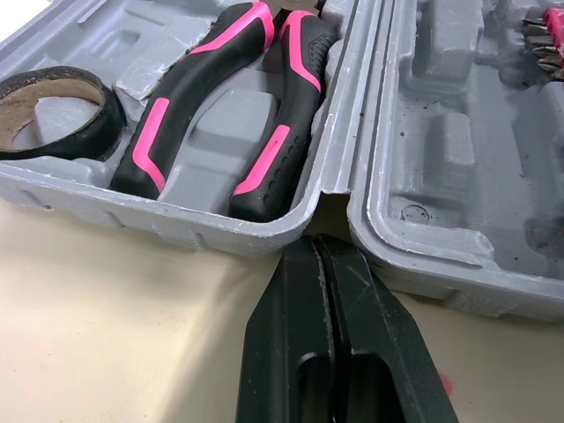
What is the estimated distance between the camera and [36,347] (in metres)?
0.090

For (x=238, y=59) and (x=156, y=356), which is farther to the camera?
(x=238, y=59)

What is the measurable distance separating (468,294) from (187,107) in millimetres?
93

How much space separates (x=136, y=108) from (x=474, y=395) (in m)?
0.122

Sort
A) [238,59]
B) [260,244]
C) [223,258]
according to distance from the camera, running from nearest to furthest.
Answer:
1. [260,244]
2. [223,258]
3. [238,59]

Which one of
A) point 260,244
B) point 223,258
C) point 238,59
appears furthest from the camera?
point 238,59

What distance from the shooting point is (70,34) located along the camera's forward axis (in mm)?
132

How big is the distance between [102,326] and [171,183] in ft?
0.142

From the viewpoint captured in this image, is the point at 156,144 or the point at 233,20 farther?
the point at 233,20

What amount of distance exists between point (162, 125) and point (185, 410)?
0.074m

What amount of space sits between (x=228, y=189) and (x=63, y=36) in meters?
0.097

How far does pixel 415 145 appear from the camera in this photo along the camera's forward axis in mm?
111

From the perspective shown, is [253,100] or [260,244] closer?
[260,244]

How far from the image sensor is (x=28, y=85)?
110 millimetres

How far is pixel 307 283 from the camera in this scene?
6.7 cm

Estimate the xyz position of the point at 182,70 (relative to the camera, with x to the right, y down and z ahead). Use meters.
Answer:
(-0.034, -0.046, 0.111)

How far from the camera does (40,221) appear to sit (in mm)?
108

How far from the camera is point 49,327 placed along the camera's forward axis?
0.302ft

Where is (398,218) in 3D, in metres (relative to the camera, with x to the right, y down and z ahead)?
(0.032, 0.002, 0.099)

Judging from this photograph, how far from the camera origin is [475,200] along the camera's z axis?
0.101 metres

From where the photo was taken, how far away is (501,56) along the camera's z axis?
0.134 m

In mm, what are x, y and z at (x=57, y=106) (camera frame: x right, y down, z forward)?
(-74, -34, 109)

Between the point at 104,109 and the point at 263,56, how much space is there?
0.062 metres
